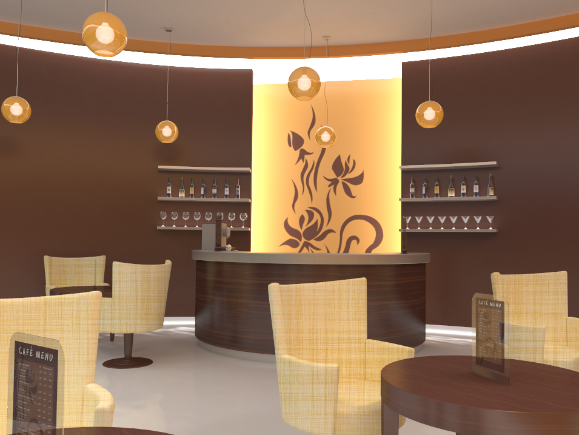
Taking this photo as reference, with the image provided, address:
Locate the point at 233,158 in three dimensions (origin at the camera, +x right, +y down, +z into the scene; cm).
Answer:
(-83, -89, 803)

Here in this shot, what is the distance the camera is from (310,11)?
6.53 metres

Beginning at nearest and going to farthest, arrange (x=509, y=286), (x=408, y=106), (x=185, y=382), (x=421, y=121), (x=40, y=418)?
(x=40, y=418) → (x=509, y=286) → (x=185, y=382) → (x=421, y=121) → (x=408, y=106)

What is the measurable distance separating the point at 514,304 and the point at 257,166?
542 centimetres

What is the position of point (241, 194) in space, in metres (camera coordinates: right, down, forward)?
(-0.71, -0.34, 8.01)

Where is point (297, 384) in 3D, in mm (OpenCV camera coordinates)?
(39, 768, 2459)

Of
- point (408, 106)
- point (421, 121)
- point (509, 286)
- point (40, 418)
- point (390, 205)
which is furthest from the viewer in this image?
point (390, 205)

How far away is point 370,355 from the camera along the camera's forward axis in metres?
2.96

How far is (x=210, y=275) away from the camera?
588 cm

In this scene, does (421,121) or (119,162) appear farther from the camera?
(119,162)

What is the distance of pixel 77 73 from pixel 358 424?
6802mm

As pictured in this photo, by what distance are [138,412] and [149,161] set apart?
473 cm

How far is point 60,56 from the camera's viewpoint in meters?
7.47

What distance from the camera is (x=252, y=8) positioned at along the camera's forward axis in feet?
21.2

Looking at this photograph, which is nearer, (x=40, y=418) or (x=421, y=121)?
(x=40, y=418)

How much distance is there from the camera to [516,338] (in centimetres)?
367

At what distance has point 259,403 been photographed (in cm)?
402

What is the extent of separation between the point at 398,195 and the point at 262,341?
12.8 ft

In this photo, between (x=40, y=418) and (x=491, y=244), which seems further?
(x=491, y=244)

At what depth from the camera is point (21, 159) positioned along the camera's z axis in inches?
283

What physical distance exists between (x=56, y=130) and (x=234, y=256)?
11.9ft

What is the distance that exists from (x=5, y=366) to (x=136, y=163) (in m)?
6.05

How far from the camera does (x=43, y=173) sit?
7320mm
